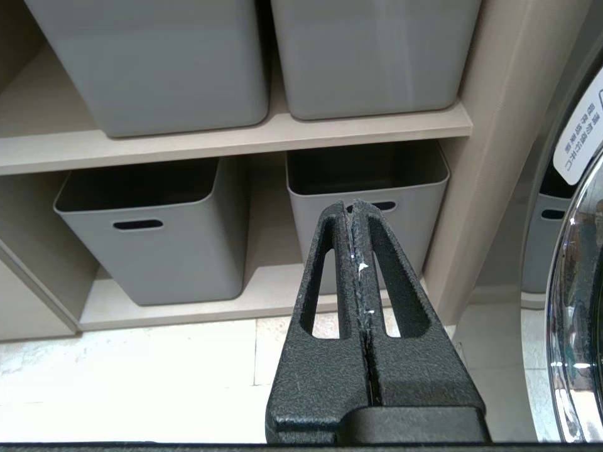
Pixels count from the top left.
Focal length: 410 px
- Report the depth value at point <394, 35>.
- 18.2 inches
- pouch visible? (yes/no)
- no
- Locate any grey tubs and estimate the distance from the camera (inches).
- <155, 228>, 26.1 inches
